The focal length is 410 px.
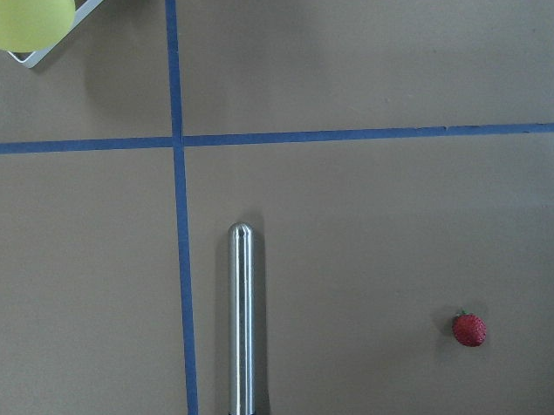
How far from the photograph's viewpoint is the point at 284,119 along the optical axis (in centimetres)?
39.1

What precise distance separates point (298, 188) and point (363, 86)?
4.70 inches

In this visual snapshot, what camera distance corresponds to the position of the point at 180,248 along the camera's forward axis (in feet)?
1.25

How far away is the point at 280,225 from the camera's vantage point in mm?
390

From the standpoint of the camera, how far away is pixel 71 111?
369mm

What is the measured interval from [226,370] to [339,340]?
0.11 meters

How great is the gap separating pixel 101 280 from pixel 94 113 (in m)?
0.15

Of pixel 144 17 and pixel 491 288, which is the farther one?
pixel 491 288

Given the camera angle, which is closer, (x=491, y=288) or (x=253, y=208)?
(x=253, y=208)

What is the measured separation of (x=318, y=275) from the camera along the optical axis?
0.39 m

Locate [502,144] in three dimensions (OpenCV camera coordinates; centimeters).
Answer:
(23.1, -6.5, 41.6)

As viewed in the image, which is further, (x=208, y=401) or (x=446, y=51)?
(x=446, y=51)

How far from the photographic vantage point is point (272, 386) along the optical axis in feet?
1.27

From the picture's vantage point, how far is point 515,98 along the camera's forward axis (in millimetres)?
417

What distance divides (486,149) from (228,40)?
0.916 ft

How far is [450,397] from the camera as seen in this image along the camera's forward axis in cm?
40.8

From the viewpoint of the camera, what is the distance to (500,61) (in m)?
0.42

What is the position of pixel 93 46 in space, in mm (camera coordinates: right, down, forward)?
(-168, -147, 372)

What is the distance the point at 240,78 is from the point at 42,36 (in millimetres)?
165

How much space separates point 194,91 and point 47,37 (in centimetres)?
12.8

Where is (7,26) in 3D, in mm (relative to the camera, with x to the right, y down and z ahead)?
(-182, -122, 273)
